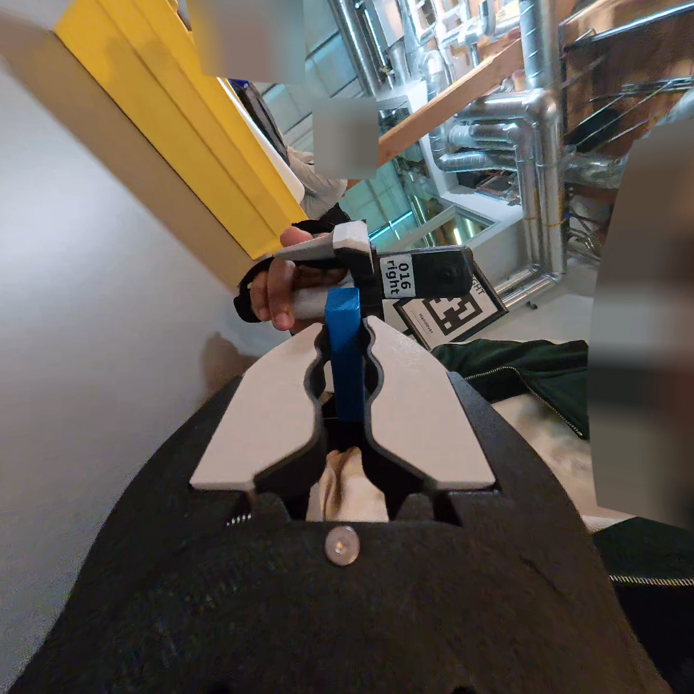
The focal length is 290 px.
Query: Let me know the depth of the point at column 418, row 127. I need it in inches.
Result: roughly 100.0 in
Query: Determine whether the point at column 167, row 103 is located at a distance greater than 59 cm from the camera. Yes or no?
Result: no
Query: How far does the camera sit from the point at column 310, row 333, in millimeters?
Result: roughly 117 mm
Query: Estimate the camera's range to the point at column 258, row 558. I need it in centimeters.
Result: roughly 4.8 cm
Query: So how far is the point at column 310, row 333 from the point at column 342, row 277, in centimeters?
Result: roughly 13.4 cm
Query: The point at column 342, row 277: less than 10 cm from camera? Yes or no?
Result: no
